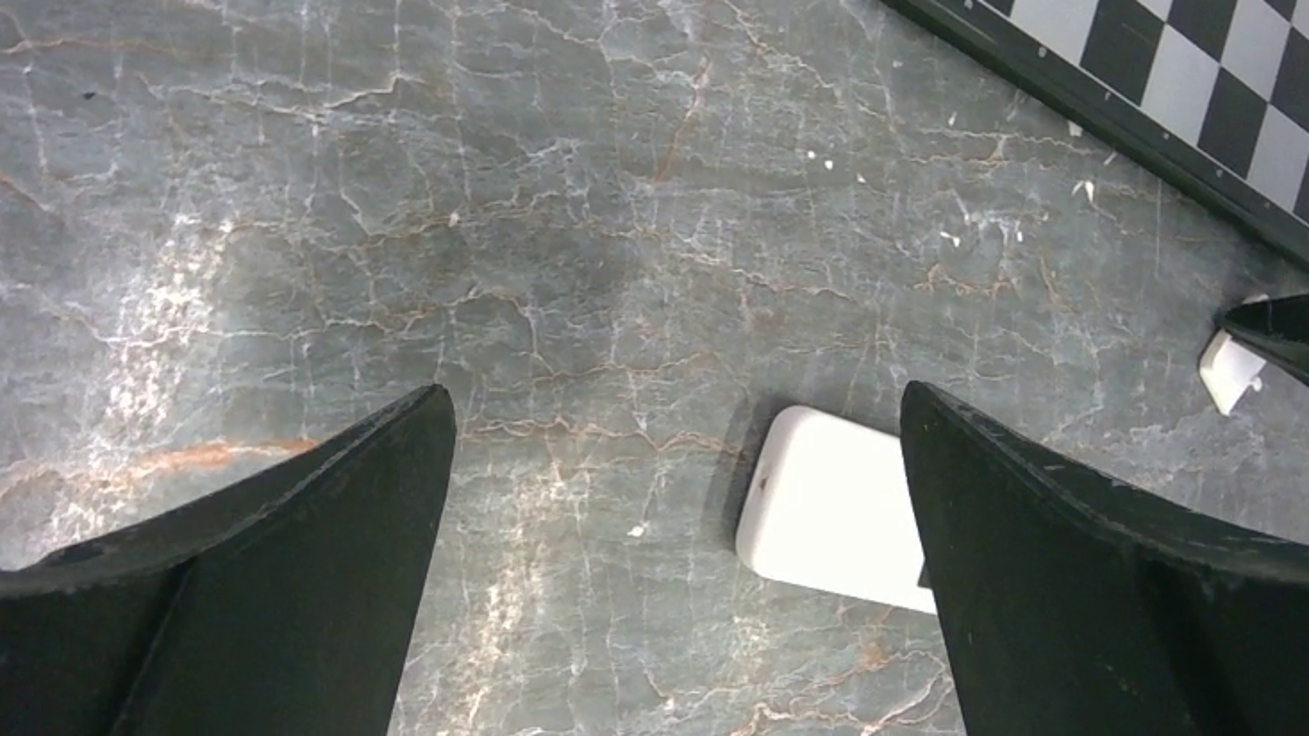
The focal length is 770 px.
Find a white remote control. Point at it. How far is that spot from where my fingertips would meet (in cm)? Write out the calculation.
Where the fingertips would meet: at (675, 406), depth ≈ 14.9 cm
White remote control: at (836, 508), depth ≈ 24.2 cm
Ahead = object depth − fingertip depth = 24.2 − 14.9 = 9.3 cm
Right of the fingertips ≈ 4.9 cm
Down from the fingertips ≈ 4.4 cm
Distance = √(ahead² + right² + down²) = √(9.3² + 4.9² + 4.4²) = 11.4 cm
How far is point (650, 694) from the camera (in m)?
0.240
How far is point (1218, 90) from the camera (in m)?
0.304
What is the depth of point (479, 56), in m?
0.208
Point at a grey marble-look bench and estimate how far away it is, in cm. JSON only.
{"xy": [452, 147], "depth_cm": 20.7}
